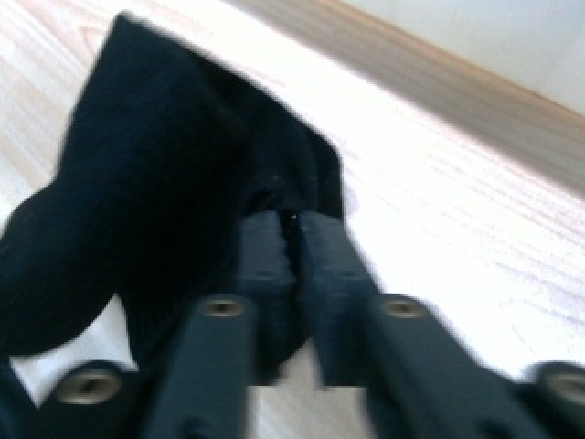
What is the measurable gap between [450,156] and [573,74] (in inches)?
1.56

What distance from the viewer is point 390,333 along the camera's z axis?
61mm

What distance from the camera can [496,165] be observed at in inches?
5.57

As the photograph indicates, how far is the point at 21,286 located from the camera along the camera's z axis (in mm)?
77

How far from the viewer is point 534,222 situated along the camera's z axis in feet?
0.439

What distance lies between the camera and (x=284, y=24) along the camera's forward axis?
0.578ft

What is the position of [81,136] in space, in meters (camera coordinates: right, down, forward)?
(-0.048, -0.019, 0.086)

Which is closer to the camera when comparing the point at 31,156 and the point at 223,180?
the point at 223,180

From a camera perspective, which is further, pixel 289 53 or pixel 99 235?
pixel 289 53

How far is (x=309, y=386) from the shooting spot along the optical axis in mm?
128

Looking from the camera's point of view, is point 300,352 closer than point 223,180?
No

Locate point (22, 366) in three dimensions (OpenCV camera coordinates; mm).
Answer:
(-105, 57, 144)

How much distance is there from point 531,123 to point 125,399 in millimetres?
151

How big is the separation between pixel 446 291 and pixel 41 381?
14.7cm

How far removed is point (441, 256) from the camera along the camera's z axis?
135 millimetres

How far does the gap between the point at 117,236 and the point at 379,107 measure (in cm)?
11.0

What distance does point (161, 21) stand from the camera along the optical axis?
191mm
